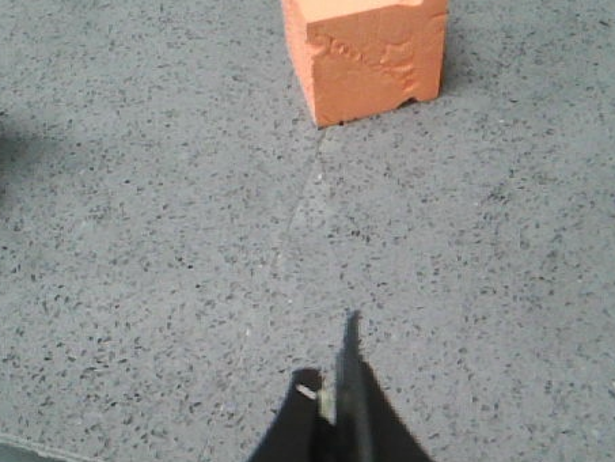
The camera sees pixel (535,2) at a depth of 36.4 cm.
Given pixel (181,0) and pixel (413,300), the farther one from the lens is pixel (181,0).
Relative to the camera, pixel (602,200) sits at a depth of 28.1 cm.
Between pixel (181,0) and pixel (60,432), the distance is 25.4 cm.
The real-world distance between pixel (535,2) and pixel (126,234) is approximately 24.9 cm.
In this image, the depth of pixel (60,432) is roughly 24.1 cm.
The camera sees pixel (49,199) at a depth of 30.8 cm.
